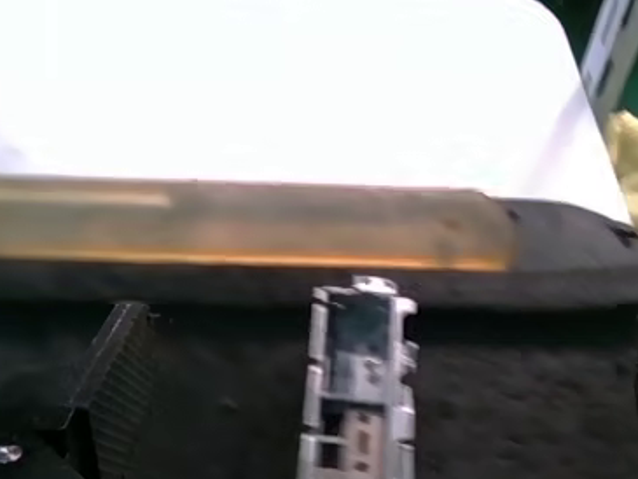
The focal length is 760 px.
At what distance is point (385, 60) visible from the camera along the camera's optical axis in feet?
1.403

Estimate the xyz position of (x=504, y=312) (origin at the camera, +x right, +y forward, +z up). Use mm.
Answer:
(75, 302, -29)

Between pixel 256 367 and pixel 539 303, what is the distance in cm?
11.5

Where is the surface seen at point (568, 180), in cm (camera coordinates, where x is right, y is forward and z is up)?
(12.5, 37.7, 2.9)

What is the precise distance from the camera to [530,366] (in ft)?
0.939

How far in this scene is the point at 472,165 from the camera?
0.379 metres

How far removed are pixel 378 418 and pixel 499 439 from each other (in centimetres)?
4.6

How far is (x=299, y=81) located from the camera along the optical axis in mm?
409

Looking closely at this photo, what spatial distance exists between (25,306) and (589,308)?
0.219m

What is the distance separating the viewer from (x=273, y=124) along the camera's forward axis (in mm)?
384

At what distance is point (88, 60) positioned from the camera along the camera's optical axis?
409 mm

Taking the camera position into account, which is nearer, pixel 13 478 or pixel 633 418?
pixel 13 478

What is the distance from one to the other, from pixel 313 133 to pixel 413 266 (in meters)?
0.104

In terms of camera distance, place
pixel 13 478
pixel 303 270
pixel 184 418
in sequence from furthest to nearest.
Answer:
pixel 303 270 > pixel 184 418 > pixel 13 478

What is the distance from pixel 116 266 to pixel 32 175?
0.071 metres

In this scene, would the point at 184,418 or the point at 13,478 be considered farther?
the point at 184,418

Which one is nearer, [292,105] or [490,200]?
[490,200]

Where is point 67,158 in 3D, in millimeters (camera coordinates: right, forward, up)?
(-114, 355, 36)

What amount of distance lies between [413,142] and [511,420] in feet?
0.534

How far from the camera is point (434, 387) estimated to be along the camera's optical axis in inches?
10.91

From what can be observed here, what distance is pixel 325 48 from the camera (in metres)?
0.432

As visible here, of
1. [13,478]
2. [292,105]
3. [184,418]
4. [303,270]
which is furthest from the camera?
[292,105]

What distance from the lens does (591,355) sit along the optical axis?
11.49 inches
